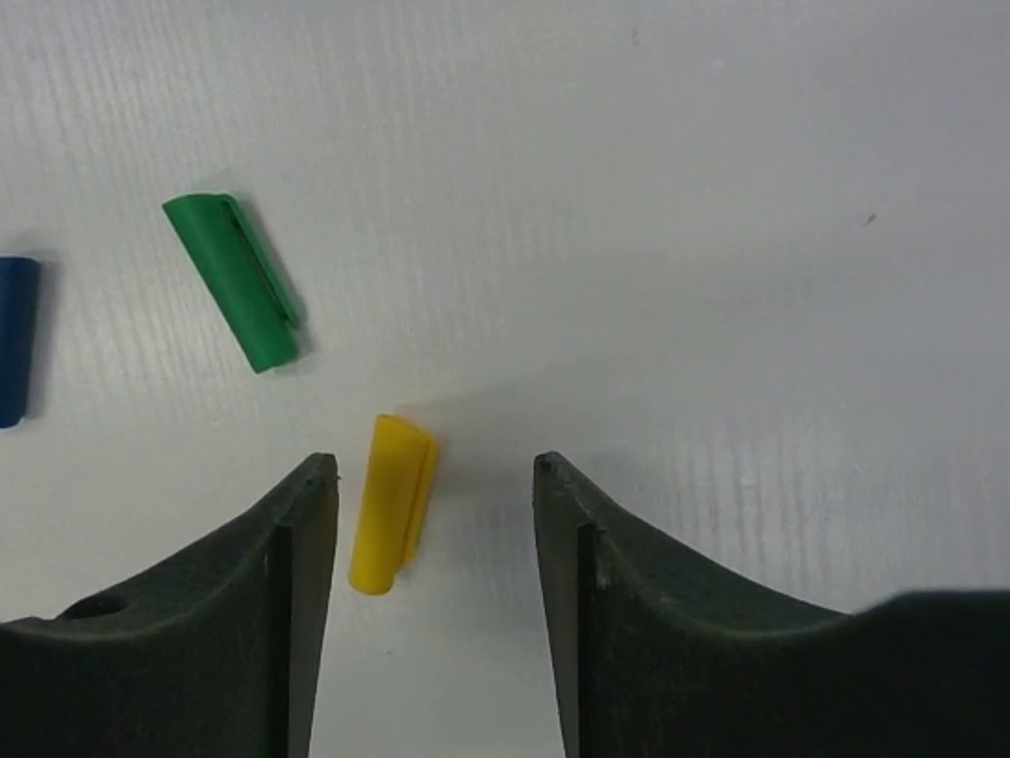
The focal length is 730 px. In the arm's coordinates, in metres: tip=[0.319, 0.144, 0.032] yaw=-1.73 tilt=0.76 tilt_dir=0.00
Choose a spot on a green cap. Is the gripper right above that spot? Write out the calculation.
Green cap: pixel (234, 280)
Spot straight below the gripper: (447, 448)
Offset right in the image ≈ -0.045 m
Offset up in the image ≈ 0.038 m
Image right, in the arm's axes = (cos(yaw), sin(yaw)) = (cos(-1.73), sin(-1.73)) = (-0.159, -0.987)
Image up, in the arm's axes = (-sin(yaw), cos(yaw)) = (0.987, -0.159)
Move = offset right × image right + offset up × image up = -0.045 × (-0.159, -0.987) + 0.038 × (0.987, -0.159) = (0.045, 0.038) m
Target = tip + move = (0.319, 0.144) + (0.045, 0.038) = (0.364, 0.182) m
Distance to move = √(0.045² + 0.038²) = 0.059 m
Lined up (within 0.02 m)? 0.059 ≥ 0.02, so no
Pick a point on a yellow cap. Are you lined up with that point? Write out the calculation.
Yellow cap: pixel (391, 503)
Spot straight below the gripper: (447, 448)
Offset right in the image ≈ -0.012 m
Offset up in the image ≈ -0.012 m
Image right, in the arm's axes = (cos(yaw), sin(yaw)) = (cos(-1.73), sin(-1.73)) = (-0.159, -0.987)
Image up, in the arm's axes = (-sin(yaw), cos(yaw)) = (0.987, -0.159)
Move = offset right × image right + offset up × image up = -0.012 × (-0.159, -0.987) + (-0.012) × (0.987, -0.159) = (-0.010, 0.014) m
Target = tip + move = (0.319, 0.144) + (-0.010, 0.014) = (0.309, 0.158) m
Distance to move = √((-0.010)² + 0.014²) = 0.017 m
Lined up (within 0.02 m)? 0.017 < 0.02, so yes
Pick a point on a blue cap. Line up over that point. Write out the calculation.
Blue cap: pixel (2, 341)
Spot straight below the gripper: (447, 448)
Offset right in the image ≈ -0.103 m
Offset up in the image ≈ 0.025 m
Image right, in the arm's axes = (cos(yaw), sin(yaw)) = (cos(-1.73), sin(-1.73)) = (-0.159, -0.987)
Image up, in the arm's axes = (-sin(yaw), cos(yaw)) = (0.987, -0.159)
Move = offset right × image right + offset up × image up = -0.103 × (-0.159, -0.987) + 0.025 × (0.987, -0.159) = (0.041, 0.098) m
Target = tip + move = (0.319, 0.144) + (0.041, 0.098) = (0.360, 0.242) m
Distance to move = √(0.041² + 0.098²) = 0.106 m
Already lined up (within 0.02 m)? 0.106 ≥ 0.02, so no
